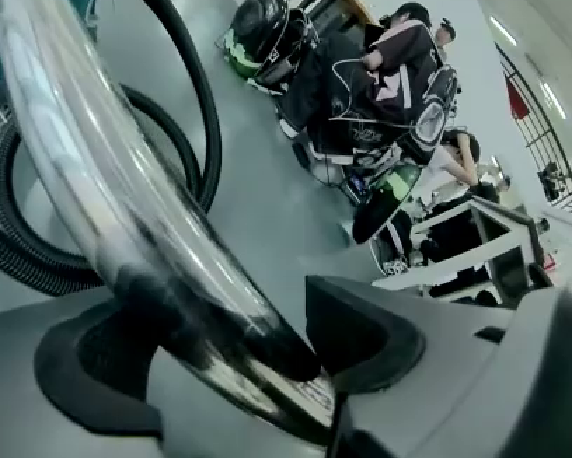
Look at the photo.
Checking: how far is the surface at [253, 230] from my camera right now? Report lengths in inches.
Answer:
about 23.5 inches
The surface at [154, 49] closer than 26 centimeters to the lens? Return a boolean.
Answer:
false
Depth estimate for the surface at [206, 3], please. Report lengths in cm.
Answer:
about 97.9 centimeters
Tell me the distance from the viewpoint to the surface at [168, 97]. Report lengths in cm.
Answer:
about 48.6 centimeters
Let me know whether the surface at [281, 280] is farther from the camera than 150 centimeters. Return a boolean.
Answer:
false
